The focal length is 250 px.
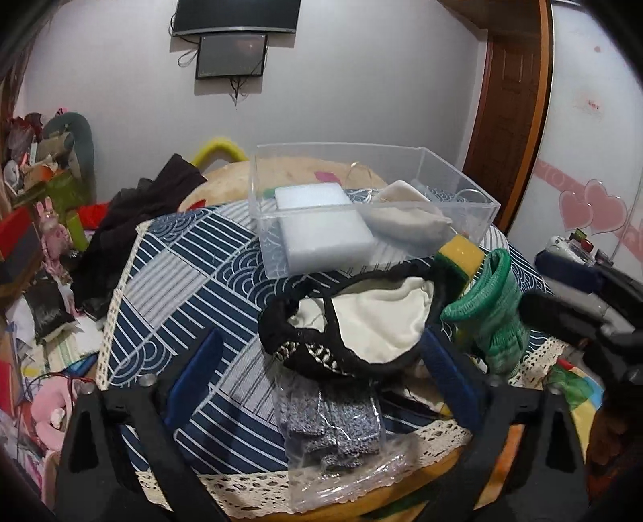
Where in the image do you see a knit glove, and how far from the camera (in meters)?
(494, 309), 0.106 meters

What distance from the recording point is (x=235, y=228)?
0.862 ft

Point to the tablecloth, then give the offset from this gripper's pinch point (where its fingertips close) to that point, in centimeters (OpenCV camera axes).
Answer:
(169, 257), offset (-15.7, -3.7, 9.0)

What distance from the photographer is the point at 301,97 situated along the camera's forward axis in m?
1.31

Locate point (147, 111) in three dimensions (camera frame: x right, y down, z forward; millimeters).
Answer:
(-1039, -883, 994)

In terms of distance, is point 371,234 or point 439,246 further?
point 439,246

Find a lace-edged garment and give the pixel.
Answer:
(362, 321)

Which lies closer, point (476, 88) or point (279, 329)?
point (279, 329)

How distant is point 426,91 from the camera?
1.51 m

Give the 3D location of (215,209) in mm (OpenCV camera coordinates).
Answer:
(-132, -62, 284)

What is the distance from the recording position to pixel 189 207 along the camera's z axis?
0.57 metres

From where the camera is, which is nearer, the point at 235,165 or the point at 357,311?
the point at 357,311

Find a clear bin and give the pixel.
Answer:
[402,161]

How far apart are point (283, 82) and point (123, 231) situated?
1.26m

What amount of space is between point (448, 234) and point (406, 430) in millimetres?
190

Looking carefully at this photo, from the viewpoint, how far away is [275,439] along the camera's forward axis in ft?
0.39

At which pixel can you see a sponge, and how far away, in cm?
(462, 253), 16.9 cm

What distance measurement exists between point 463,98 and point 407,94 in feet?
2.25

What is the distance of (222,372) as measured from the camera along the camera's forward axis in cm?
14.7

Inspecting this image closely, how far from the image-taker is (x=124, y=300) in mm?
177

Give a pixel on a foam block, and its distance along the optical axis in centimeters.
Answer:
(322,229), 18.8 centimeters

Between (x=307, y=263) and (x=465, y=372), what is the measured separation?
16.1cm

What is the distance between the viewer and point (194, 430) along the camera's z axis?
0.365 feet
